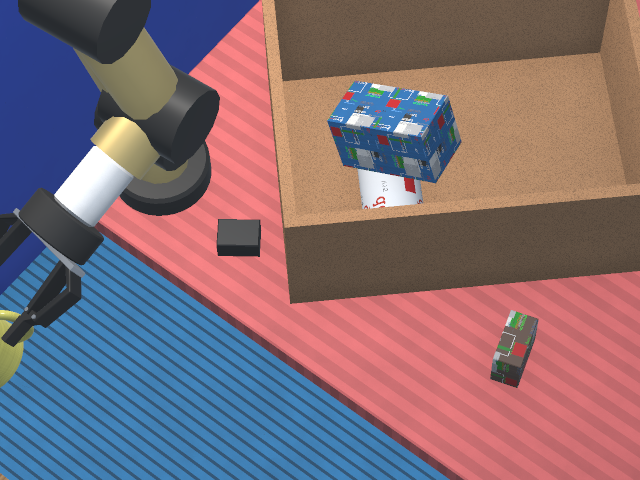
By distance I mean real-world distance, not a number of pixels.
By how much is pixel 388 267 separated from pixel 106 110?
344 mm

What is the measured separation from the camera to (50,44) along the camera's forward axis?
8.718 feet

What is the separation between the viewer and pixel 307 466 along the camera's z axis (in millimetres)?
2816

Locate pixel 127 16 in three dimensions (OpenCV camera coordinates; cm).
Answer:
(-17.8, -20.7, 178.1)

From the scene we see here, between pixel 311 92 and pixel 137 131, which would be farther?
pixel 311 92

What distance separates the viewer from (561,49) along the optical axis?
2222 mm

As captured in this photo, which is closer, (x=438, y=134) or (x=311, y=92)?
(x=438, y=134)

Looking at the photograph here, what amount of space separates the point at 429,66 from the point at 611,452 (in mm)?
511

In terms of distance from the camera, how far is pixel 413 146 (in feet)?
6.576

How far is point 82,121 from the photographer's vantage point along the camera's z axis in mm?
2865

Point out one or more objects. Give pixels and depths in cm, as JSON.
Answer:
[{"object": "block", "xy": [238, 237], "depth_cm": 210.0}]

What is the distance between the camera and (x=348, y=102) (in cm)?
205.4

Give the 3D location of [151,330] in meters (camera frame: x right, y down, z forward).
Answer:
(-0.257, 0.138, 2.928)

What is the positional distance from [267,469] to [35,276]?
0.487 meters

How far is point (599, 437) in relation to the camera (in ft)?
6.582

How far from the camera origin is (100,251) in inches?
117.95

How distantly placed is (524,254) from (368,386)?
0.217 meters

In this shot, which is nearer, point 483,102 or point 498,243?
point 498,243
